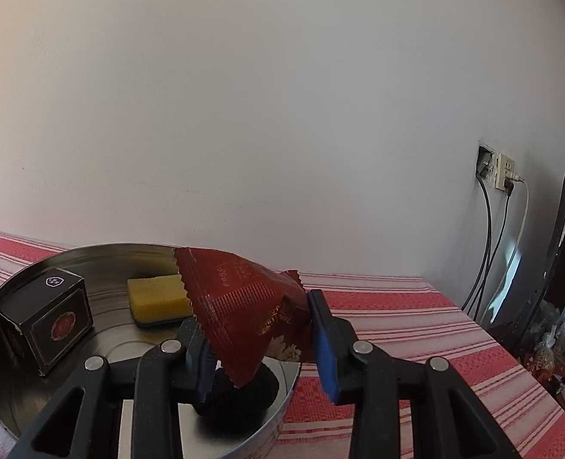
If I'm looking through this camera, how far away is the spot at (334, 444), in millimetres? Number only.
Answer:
147
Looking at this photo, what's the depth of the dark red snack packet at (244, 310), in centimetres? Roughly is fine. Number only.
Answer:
8
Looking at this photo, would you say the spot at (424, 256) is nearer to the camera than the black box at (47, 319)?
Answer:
no
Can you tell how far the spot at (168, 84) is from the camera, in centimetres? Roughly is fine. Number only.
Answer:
32
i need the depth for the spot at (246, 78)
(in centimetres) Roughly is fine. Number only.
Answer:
33
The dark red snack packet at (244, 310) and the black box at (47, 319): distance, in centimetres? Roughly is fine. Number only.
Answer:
19
